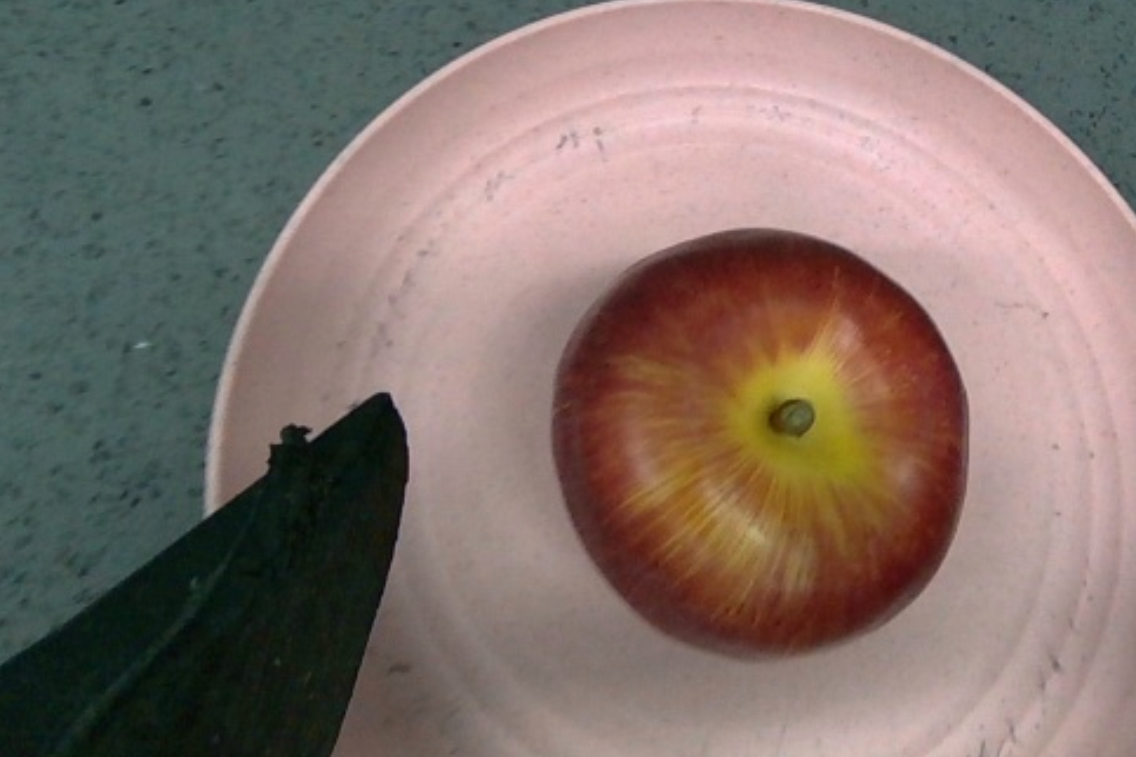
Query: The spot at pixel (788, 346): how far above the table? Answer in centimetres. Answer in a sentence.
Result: Measured up from the table, the spot at pixel (788, 346) is at 7.7 cm.
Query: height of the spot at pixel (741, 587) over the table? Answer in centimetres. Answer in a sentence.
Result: Measured up from the table, the spot at pixel (741, 587) is at 6.8 cm.
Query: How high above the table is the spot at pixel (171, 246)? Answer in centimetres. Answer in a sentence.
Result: Relative to the table, the height of the spot at pixel (171, 246) is 0.0 cm.
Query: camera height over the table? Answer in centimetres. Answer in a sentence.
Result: The lens's height over the table is 22.5 cm.
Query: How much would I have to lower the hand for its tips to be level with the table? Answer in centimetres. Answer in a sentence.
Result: The fingertips are 12.6 cm off the table.
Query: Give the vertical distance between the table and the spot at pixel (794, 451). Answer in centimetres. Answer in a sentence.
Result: Relative to the table, the height of the spot at pixel (794, 451) is 7.5 cm.
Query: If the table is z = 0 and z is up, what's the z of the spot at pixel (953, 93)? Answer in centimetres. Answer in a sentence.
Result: Measured up from the table, the spot at pixel (953, 93) is at 2.7 cm.
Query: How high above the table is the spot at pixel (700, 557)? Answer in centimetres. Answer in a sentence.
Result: The spot at pixel (700, 557) is 6.9 cm above the table.
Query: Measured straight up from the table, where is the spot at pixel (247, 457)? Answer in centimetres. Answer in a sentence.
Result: Relative to the table, the height of the spot at pixel (247, 457) is 2.5 cm.
